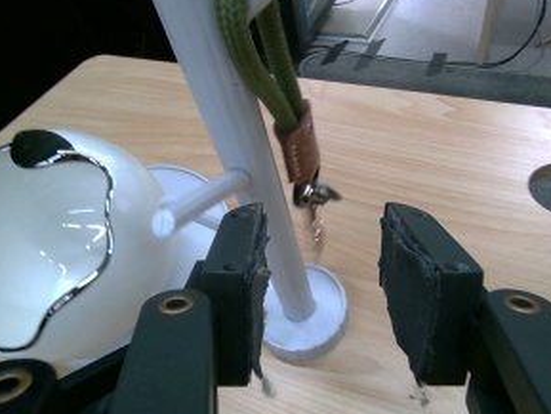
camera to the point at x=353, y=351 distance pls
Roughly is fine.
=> 24 cm
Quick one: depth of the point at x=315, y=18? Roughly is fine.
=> 170 cm
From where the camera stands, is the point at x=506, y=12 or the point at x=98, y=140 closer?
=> The point at x=98, y=140
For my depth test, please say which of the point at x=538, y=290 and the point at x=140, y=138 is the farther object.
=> The point at x=140, y=138
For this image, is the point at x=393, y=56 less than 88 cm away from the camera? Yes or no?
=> No
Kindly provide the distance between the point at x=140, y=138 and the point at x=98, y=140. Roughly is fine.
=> 18 cm
